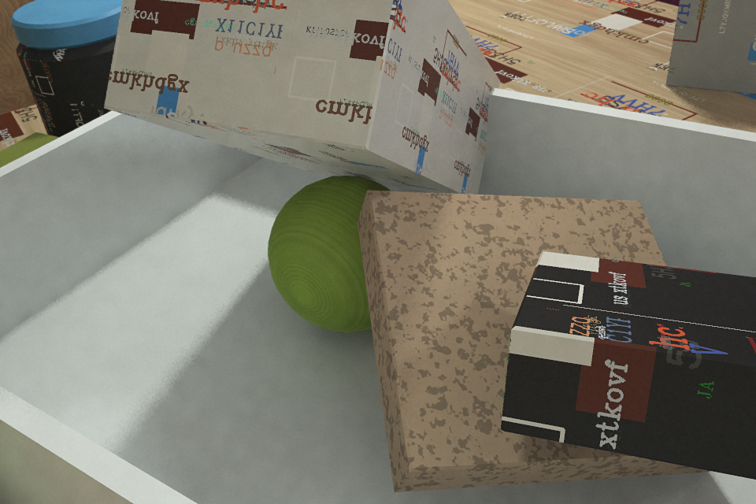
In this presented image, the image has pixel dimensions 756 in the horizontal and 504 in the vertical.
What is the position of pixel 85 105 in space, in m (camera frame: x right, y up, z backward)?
(-0.176, 0.089, -0.439)

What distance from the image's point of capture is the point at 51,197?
351mm

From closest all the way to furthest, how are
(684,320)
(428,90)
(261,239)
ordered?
1. (684,320)
2. (428,90)
3. (261,239)

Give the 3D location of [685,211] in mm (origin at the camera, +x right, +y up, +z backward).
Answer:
(141, 19, -333)

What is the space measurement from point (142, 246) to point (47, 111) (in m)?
0.120

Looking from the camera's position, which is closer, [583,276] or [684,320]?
[684,320]

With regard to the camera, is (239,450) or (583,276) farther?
(239,450)

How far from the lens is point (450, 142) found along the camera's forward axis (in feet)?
1.004

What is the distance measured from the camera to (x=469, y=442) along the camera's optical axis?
0.221m

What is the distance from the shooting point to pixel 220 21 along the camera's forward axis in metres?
0.233

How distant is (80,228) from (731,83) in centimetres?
43.0

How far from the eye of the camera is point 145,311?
0.355 meters

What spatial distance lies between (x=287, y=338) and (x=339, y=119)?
0.462 feet

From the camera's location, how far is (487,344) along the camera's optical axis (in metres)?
0.243

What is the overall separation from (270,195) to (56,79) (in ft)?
0.469

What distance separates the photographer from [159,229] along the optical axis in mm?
414

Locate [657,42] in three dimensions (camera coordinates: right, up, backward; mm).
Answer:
(227, 170, -590)

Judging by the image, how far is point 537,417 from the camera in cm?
17.4

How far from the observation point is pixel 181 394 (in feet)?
1.009

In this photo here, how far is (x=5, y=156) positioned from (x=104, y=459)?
27.4 centimetres

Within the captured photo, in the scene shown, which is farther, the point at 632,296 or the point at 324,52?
the point at 324,52

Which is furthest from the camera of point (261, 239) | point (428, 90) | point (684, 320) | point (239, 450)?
point (261, 239)

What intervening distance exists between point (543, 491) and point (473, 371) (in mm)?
57
